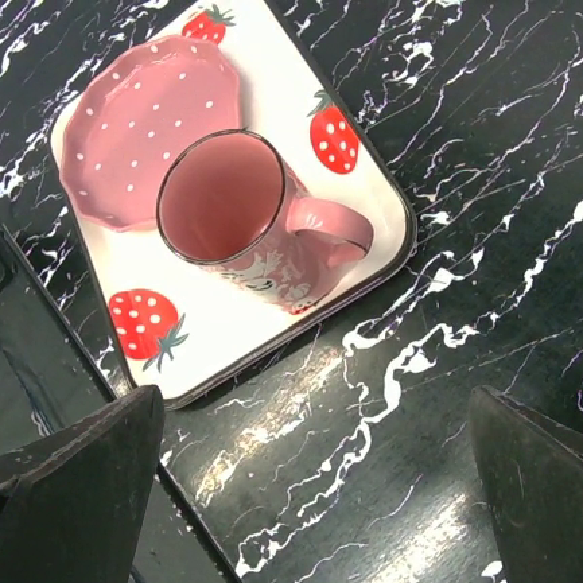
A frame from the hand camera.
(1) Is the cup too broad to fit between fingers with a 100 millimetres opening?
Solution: Nope.
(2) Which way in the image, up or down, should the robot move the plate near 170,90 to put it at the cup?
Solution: Down.
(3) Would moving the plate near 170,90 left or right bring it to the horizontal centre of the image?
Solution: Right.
